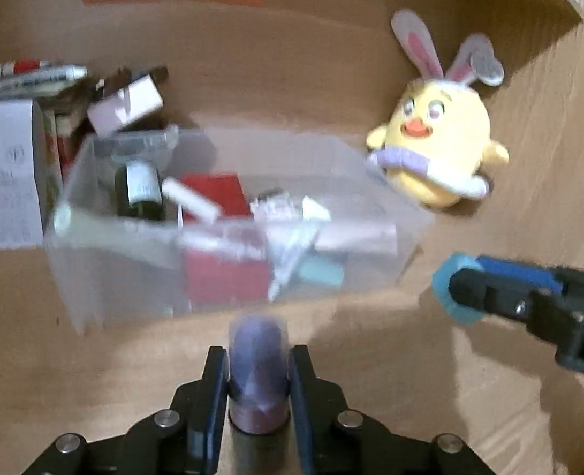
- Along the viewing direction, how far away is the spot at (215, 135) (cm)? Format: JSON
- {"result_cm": 29.4}
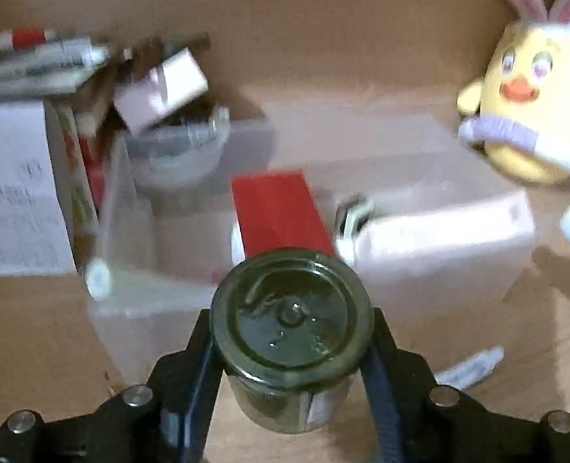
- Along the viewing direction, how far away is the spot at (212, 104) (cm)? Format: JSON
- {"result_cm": 35.5}
